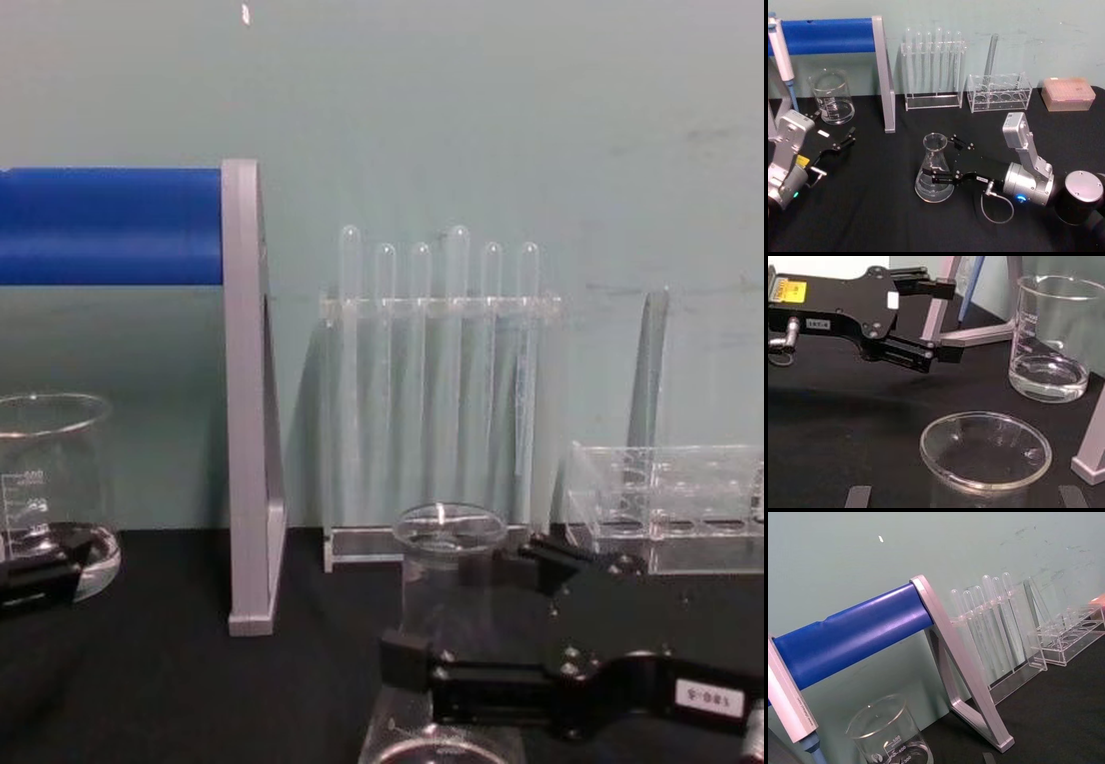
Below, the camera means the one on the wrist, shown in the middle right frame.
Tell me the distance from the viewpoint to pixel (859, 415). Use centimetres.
approximately 44.1 cm
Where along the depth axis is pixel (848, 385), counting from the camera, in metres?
approximately 0.495 m
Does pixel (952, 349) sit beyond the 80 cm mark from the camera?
no
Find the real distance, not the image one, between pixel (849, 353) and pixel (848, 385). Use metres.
approximately 0.081 m
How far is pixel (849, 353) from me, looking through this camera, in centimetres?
approximately 56.5 cm
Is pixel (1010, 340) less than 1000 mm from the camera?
yes
